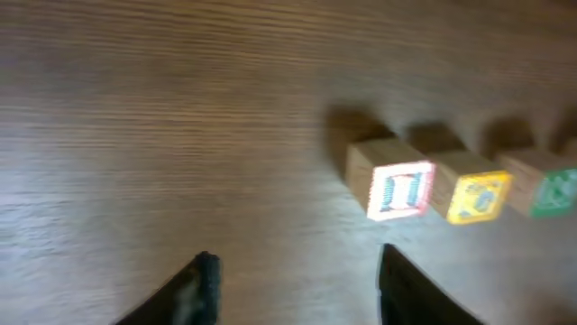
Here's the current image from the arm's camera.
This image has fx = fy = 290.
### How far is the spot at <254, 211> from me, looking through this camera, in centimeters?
The spot at <254, 211> sits about 17 cm away.

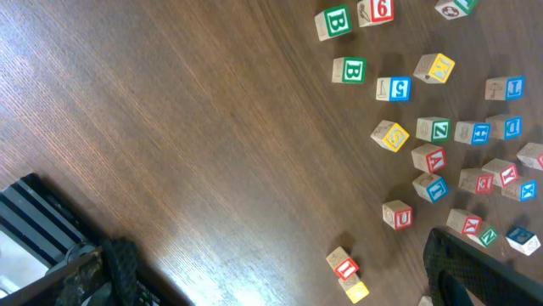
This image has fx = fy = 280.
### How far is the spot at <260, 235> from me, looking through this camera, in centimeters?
The spot at <260, 235> sits about 40 cm away.

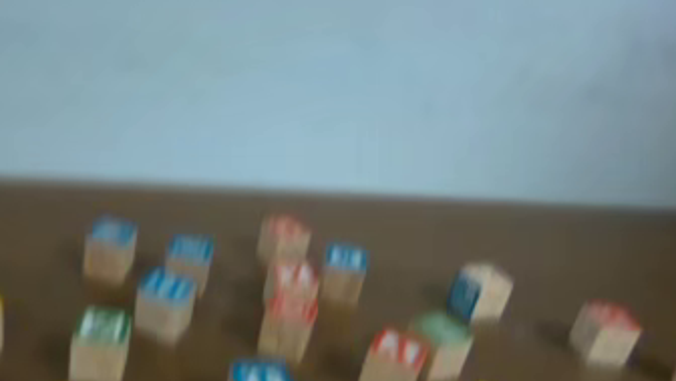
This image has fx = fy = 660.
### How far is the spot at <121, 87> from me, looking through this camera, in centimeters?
The spot at <121, 87> sits about 58 cm away.

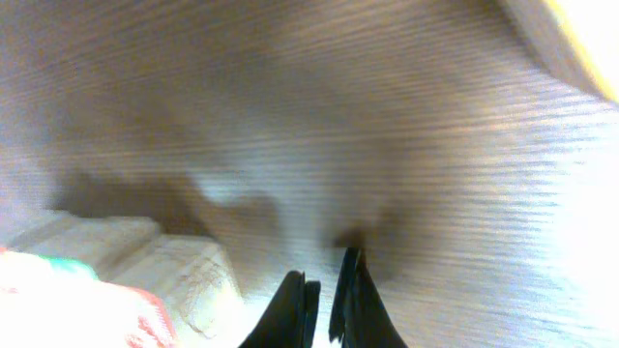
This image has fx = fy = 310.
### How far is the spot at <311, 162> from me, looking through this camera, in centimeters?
The spot at <311, 162> sits about 9 cm away.

